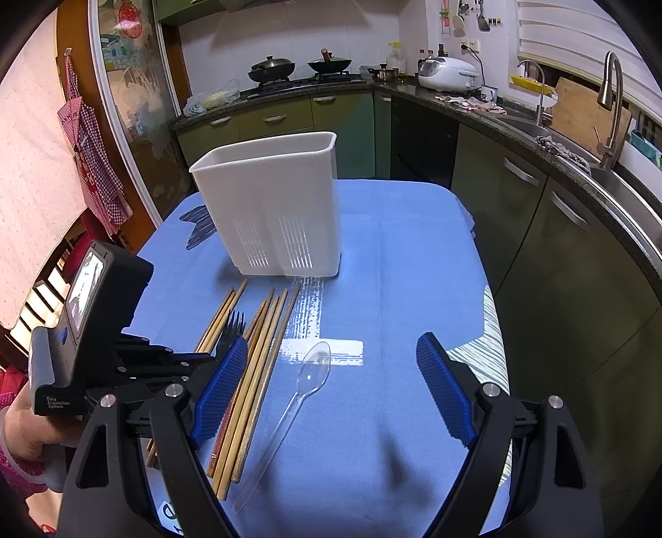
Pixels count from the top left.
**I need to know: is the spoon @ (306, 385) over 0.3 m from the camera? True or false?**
false

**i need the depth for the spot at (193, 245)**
39.2 cm

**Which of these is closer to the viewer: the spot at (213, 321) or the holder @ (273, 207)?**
the holder @ (273, 207)

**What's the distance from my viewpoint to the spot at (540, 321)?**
52.5 cm

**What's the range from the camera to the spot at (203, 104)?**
130.9 cm

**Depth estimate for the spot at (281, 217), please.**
24.5 cm

